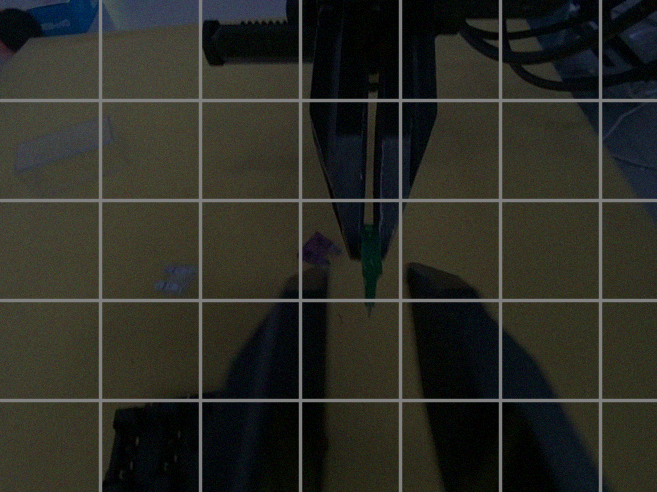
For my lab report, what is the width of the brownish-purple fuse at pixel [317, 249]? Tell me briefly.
About 18mm across.

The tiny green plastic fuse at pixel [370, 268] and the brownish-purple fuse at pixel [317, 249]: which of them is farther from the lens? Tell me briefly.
Probably the brownish-purple fuse.

